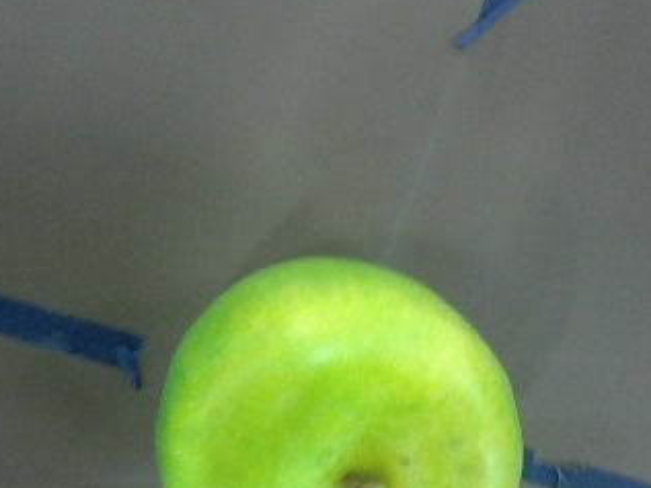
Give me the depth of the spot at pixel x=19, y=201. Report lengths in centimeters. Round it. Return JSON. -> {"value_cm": 23}
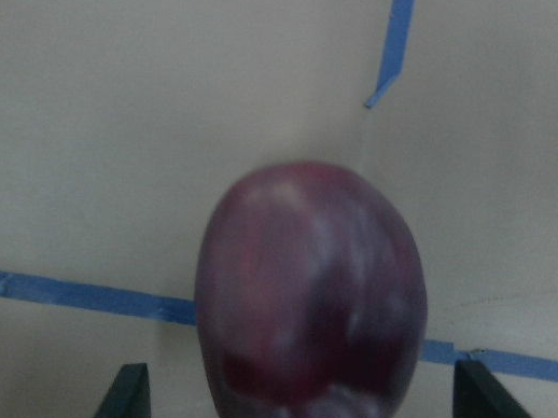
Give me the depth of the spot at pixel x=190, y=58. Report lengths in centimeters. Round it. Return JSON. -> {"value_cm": 22}
